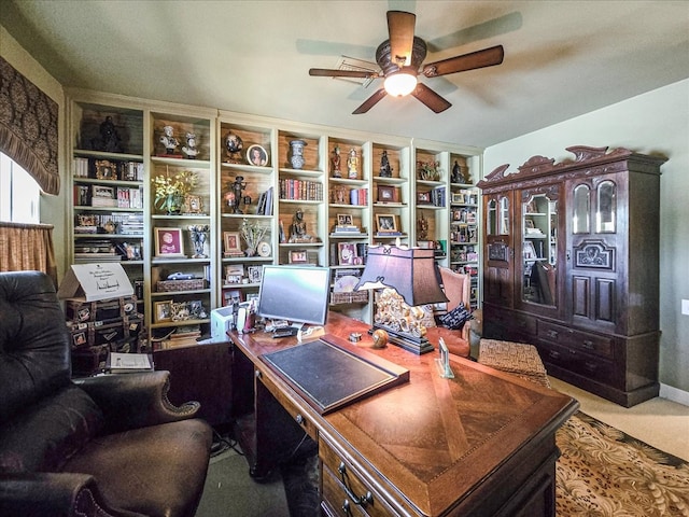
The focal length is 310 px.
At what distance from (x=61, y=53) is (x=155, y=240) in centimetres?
147

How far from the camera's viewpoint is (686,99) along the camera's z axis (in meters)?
2.48

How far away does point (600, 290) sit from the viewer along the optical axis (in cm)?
264

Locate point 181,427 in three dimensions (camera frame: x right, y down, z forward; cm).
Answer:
(-72, 75, 137)

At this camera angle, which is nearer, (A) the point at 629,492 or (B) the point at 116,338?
(A) the point at 629,492

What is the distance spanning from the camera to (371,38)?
193 centimetres

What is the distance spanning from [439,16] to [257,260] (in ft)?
8.38

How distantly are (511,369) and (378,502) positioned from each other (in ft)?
5.77

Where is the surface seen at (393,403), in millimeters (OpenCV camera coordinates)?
(166, 490, 1048)

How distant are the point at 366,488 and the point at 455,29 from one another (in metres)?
2.32

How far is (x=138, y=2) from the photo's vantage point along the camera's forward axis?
1.64m

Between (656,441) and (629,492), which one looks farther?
(656,441)

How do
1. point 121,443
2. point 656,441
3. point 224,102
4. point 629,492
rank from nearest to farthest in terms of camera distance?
point 121,443
point 629,492
point 656,441
point 224,102

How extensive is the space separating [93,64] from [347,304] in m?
3.14

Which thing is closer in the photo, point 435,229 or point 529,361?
point 529,361

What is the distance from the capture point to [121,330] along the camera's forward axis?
2.27 m

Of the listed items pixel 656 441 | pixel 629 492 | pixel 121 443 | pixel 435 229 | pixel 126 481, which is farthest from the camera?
pixel 435 229

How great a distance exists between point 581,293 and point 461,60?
7.47ft

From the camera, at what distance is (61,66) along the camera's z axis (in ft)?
7.28

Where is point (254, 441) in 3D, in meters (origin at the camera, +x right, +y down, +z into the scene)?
(-0.53, 1.07, 1.81)

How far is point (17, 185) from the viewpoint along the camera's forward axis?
205cm

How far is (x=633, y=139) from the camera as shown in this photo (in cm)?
281

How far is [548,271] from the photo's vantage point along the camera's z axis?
3037 millimetres
